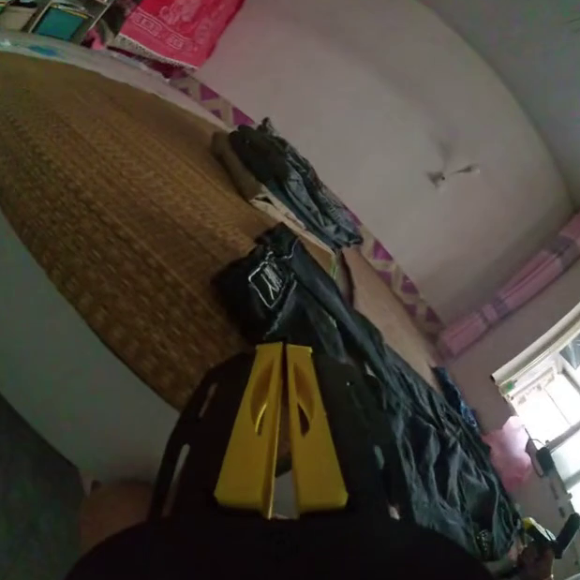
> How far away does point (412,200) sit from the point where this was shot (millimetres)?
The camera is 2500 mm from point (412,200).
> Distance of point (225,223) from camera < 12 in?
nope
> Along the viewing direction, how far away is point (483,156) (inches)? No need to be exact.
84 in from the camera.
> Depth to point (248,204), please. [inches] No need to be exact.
24 in, roughly.
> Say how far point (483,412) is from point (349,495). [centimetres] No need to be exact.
About 257 cm.
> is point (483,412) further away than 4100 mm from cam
nope
